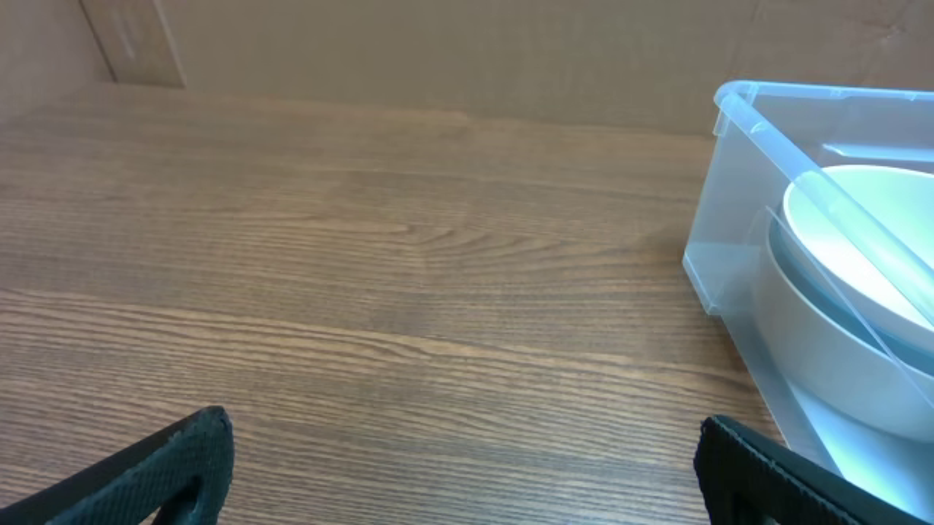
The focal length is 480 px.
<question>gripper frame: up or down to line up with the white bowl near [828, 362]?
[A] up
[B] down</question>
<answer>B</answer>
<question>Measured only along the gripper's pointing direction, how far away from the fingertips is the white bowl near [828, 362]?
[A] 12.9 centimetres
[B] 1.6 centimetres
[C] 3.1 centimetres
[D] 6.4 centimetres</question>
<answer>A</answer>
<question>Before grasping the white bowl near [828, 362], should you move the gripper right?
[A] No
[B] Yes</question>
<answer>B</answer>
